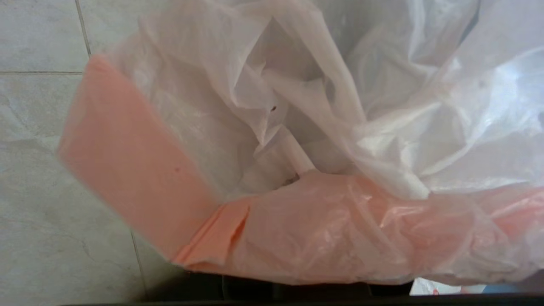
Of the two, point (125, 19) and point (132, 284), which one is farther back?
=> Point (132, 284)
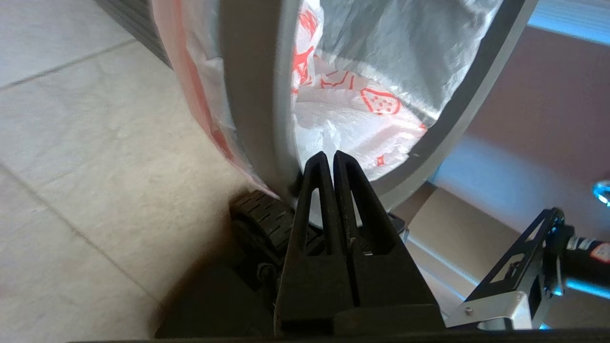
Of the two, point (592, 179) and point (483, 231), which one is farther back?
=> Point (483, 231)
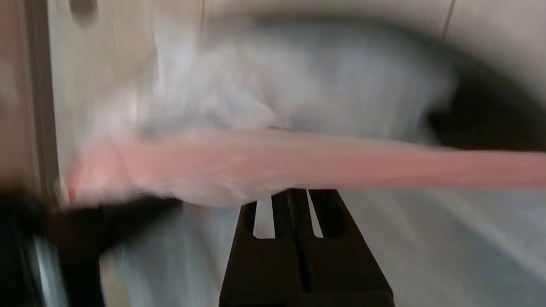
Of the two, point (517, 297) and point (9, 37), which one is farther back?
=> Point (9, 37)
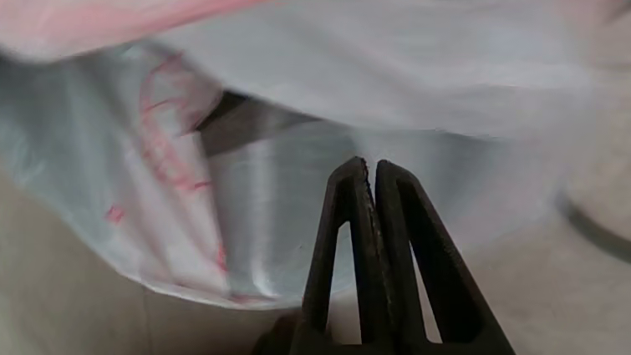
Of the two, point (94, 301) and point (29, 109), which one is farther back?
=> Point (94, 301)
